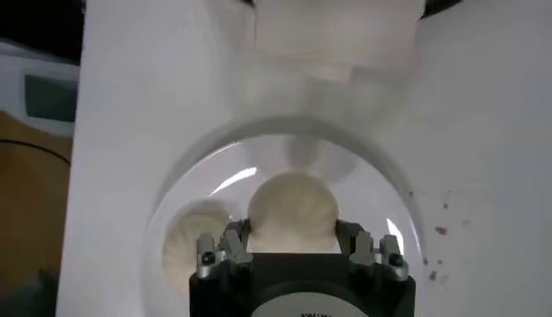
Which is farther from the spot the photo was taken from, pixel (20, 237) or pixel (174, 286)? Answer: pixel (20, 237)
which is deeper pixel (310, 39) or the plate at (384, 194) Answer: the plate at (384, 194)
How far away from the viewer does pixel (318, 51) sit? Answer in inches. Answer: 5.6 inches
Give me the range from the camera to pixel (405, 80). Answer in inches. Answer: 13.0 inches
How far apart are pixel (20, 237) and the plate at (384, 194) in real space, point to point? Answer in inches. Answer: 54.3 inches
How far from the camera would you say pixel (290, 51) is? Answer in inches. Answer: 5.6 inches
If I'm looking through this camera, how far away is pixel (154, 163)? Answer in inches. Answer: 12.9 inches
